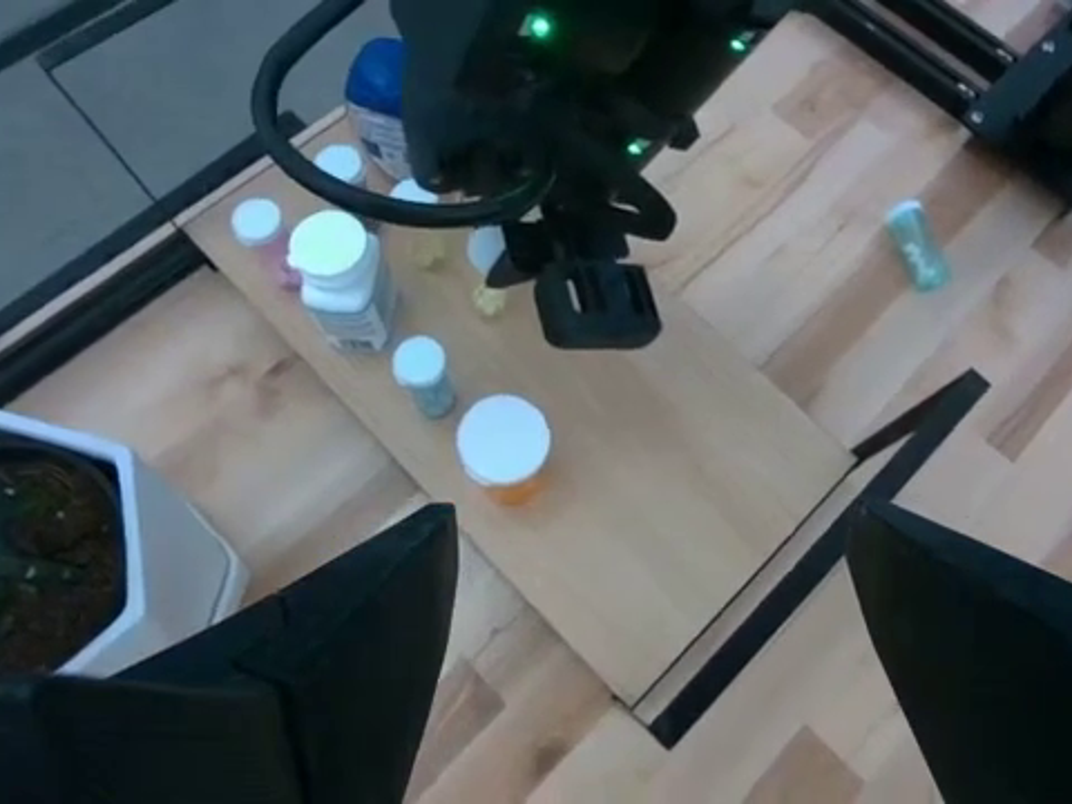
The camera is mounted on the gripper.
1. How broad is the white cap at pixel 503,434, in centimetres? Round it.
5 centimetres wide.
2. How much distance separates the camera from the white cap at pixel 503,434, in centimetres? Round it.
36 centimetres, roughly.
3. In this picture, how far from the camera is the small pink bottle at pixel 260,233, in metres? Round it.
The camera is 0.39 metres from the small pink bottle at pixel 260,233.
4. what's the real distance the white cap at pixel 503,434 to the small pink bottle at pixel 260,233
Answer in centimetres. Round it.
roughly 18 centimetres
